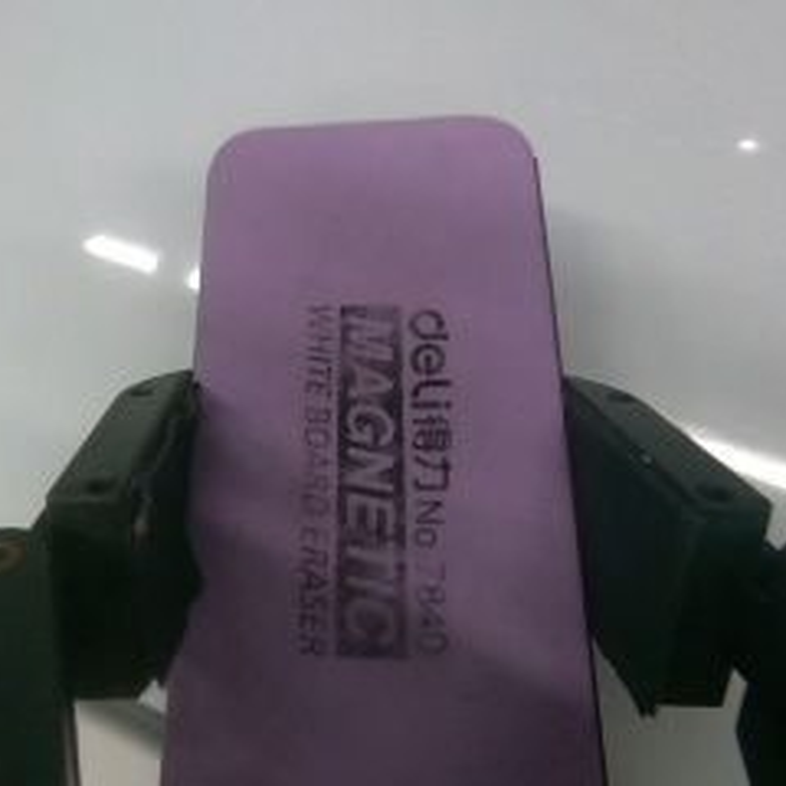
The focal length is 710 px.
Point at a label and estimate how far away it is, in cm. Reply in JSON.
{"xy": [381, 397], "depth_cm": 8.6}
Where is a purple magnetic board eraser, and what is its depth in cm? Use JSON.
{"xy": [381, 666], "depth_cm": 7.8}
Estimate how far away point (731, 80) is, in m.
0.151
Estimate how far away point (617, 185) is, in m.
0.147
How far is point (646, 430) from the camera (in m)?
0.078
